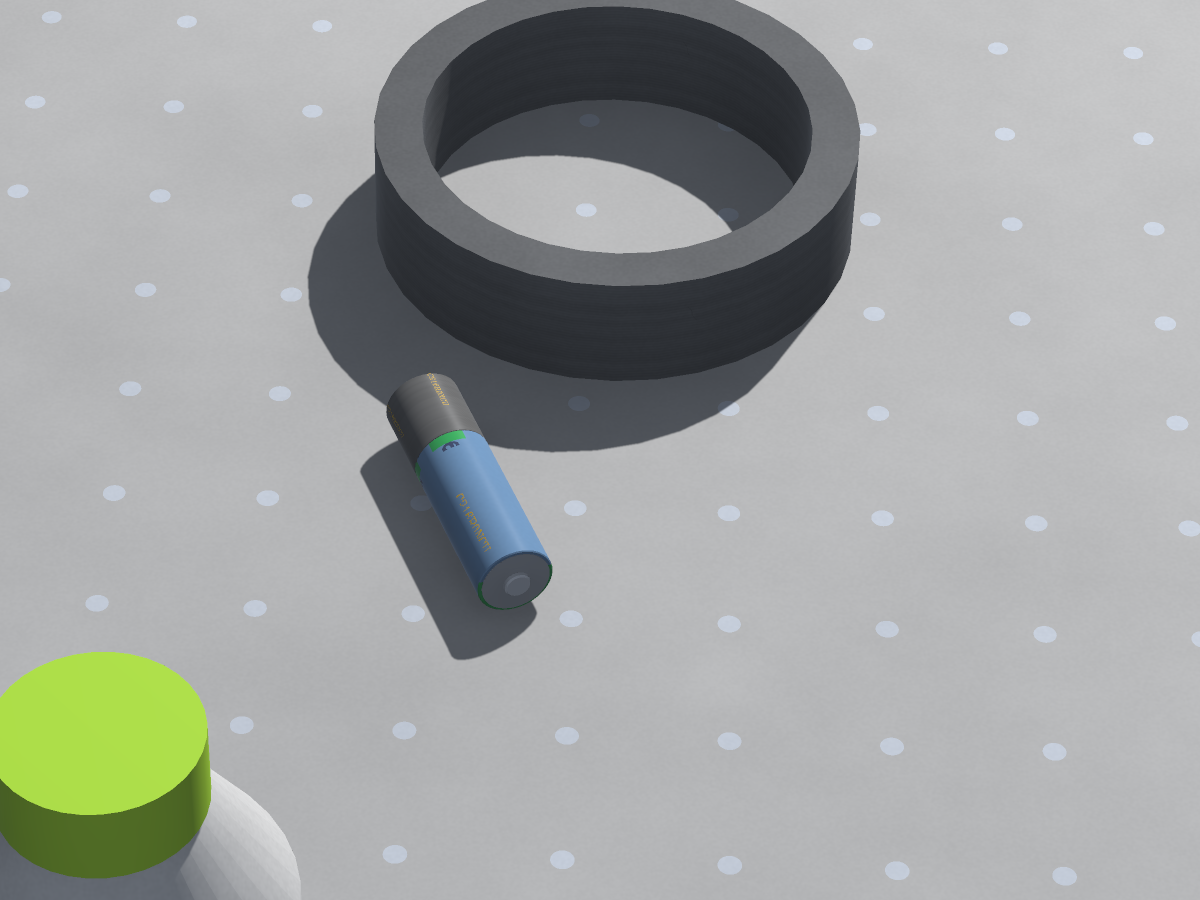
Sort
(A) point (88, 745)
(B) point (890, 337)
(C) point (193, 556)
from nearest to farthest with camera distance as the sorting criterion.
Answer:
1. (A) point (88, 745)
2. (C) point (193, 556)
3. (B) point (890, 337)

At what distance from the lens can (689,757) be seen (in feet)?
2.312

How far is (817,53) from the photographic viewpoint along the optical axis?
80.9 centimetres

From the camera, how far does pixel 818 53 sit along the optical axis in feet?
2.656

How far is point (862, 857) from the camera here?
2.261ft

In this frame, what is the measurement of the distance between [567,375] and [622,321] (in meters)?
0.018

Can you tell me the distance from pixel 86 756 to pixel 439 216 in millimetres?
240

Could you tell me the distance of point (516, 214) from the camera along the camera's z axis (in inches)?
31.83

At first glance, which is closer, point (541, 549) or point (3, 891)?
point (3, 891)

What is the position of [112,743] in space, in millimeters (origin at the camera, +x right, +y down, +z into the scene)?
(-66, 40, 551)

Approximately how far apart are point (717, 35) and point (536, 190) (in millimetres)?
48

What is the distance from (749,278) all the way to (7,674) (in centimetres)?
15.9

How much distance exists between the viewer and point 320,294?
790mm

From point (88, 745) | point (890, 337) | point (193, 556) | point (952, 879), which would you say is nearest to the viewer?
point (88, 745)

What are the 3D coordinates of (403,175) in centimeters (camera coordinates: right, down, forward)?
(-3.8, -5.3, 77.9)

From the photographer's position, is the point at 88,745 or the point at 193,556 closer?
the point at 88,745

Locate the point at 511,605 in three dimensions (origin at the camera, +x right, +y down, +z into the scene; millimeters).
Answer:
(-16, 28, 728)

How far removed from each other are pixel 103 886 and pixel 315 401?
226mm

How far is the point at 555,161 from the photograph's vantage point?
0.821 metres

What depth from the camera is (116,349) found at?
2.548 ft

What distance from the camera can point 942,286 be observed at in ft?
2.612

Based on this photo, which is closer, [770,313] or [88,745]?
[88,745]

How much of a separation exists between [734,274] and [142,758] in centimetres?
24.2
